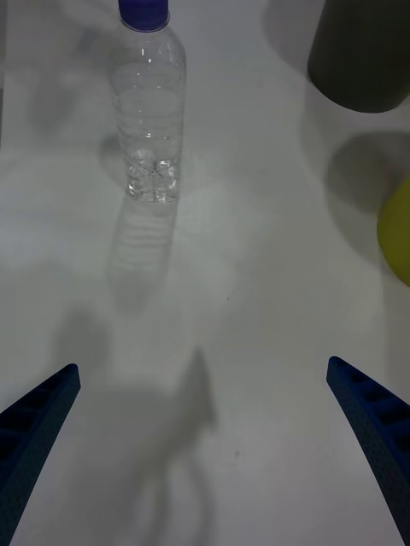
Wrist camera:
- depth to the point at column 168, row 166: 0.325 metres
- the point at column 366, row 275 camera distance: 0.371 metres
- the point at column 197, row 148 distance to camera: 0.417 metres
